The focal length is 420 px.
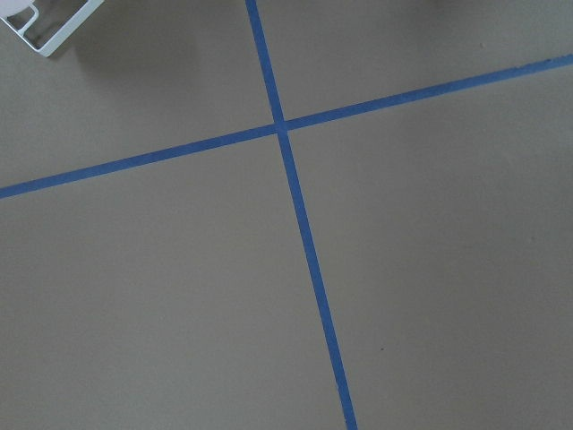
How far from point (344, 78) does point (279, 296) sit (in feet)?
0.702

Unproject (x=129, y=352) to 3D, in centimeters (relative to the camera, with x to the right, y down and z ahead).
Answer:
(-14.8, 12.7, 39.1)

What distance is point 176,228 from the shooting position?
393 millimetres

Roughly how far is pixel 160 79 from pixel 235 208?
141mm

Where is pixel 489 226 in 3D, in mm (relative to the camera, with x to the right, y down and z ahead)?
(189, 8, 390)

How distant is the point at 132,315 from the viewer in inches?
15.42

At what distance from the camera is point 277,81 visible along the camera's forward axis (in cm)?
39.4

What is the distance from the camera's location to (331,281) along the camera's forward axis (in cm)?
39.1

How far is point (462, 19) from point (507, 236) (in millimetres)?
210

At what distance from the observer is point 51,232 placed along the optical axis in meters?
0.393

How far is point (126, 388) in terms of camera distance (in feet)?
1.282

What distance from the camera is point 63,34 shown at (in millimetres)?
388

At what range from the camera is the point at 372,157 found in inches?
15.45

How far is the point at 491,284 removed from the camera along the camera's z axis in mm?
389

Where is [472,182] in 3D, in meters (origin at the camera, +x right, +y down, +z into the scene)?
(0.174, -0.033, 0.391)

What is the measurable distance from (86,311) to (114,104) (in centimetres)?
19.7

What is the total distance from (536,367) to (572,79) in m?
0.274

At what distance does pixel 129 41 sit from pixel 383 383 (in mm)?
402
